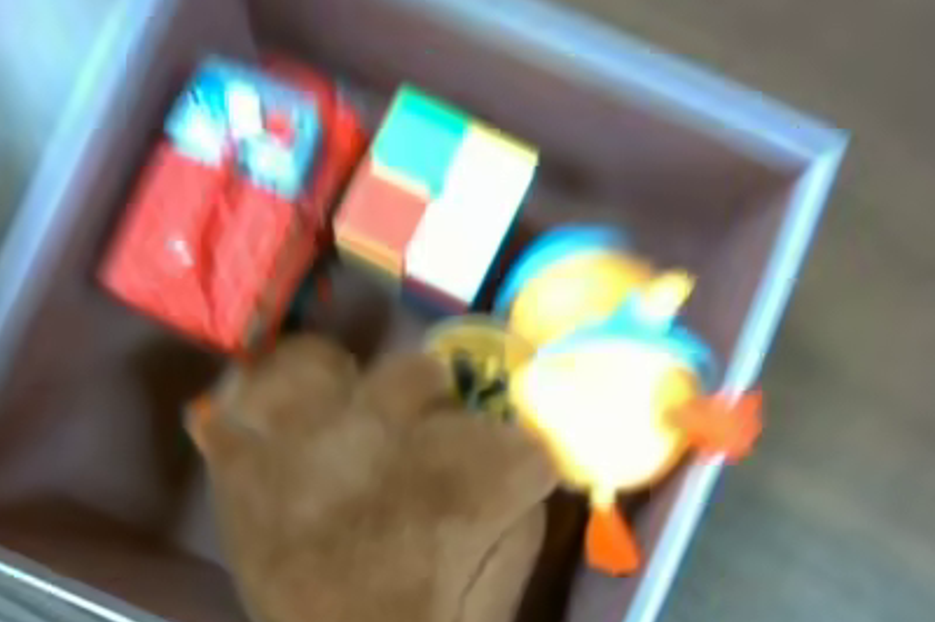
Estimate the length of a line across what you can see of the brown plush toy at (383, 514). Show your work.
Real span: about 9.8 cm
Edge pixels: (211, 472), (537, 553)
Apparent span = sqrt((537 - 211)^2 + (553 - 472)^2) = 336 px
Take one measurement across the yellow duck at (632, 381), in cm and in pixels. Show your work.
Real span: about 5.4 cm
Edge pixels: (537, 429), (704, 346)
Apparent span = sqrt((704 - 537)^2 + (429 - 346)^2) = 186 px
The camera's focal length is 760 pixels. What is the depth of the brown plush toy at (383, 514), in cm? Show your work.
Depth = focal length * real span / apparent span = 760 * 9.8 / 336 = 22.2 cm
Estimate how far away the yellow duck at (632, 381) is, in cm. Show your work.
Depth = focal length * real span / apparent span = 760 * 5.4 / 186 = 22.1 cm
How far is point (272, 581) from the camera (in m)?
0.209
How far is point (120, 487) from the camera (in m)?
0.288
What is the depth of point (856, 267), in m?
0.303
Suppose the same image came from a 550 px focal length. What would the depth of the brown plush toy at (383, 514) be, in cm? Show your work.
Depth = focal length * real span / apparent span = 550 * 9.8 / 336 = 16.0 cm
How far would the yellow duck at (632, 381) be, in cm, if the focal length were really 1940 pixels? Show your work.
Depth = focal length * real span / apparent span = 1940 * 5.4 / 186 = 56.3 cm
